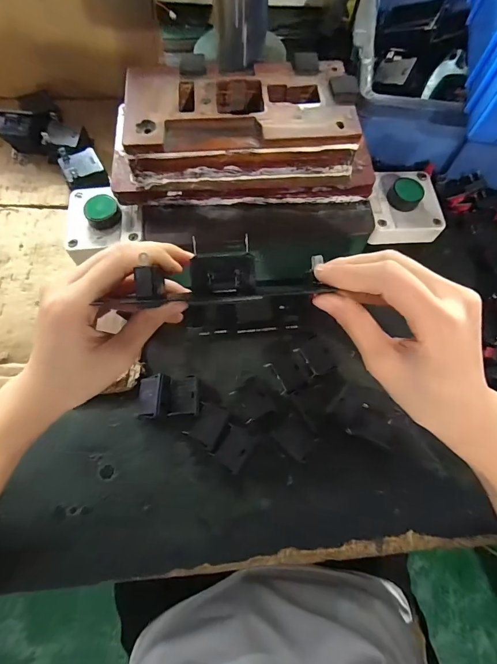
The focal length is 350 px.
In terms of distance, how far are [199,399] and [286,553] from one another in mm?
134

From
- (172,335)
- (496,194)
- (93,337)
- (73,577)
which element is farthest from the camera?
(496,194)

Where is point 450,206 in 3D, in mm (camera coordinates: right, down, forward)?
(213, -132, 372)

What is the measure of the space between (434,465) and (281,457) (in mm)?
126

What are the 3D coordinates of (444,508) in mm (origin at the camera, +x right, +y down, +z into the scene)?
(157, 142, 284)

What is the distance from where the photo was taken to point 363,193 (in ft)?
0.980

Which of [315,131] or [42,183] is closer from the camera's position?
[315,131]

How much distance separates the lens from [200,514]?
0.277m

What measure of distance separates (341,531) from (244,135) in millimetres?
315

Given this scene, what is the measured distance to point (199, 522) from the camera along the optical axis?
0.275m

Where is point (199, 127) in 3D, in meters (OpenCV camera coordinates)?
(-0.037, -0.156, 0.270)

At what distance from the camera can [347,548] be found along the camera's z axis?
0.269m

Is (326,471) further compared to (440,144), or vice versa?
(440,144)

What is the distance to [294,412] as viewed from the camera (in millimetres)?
297

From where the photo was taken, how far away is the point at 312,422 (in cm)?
29.4

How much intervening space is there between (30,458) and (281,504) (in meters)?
0.201

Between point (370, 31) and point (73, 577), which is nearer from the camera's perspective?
point (73, 577)

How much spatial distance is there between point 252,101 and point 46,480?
353mm

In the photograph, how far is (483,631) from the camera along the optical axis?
0.832 meters

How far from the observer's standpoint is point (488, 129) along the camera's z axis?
0.913 feet

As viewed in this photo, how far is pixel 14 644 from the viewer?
2.568 feet

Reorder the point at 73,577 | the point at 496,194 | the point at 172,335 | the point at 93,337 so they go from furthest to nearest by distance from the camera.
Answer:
the point at 496,194, the point at 172,335, the point at 73,577, the point at 93,337

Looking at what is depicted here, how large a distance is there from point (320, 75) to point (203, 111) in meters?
0.103
